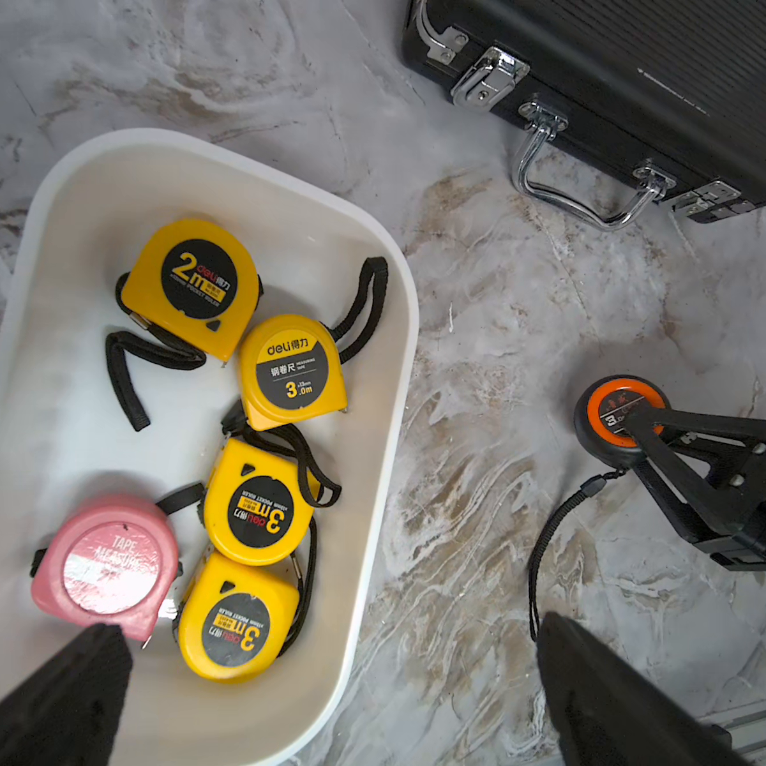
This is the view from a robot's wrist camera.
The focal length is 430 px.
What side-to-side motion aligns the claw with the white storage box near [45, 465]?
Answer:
Left 14.1 centimetres
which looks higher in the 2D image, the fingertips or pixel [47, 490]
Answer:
Pixel [47, 490]
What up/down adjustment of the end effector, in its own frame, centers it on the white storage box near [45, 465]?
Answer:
Down 3.4 centimetres
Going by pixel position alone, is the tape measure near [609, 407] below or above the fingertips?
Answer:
Above
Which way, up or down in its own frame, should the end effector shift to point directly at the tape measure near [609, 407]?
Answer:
Down
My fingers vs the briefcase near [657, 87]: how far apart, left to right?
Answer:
Right 19.2 centimetres
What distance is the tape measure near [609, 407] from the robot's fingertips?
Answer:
29.0 centimetres
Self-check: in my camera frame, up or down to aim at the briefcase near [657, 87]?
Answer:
Up
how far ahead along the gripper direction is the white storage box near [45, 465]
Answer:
11.2 centimetres
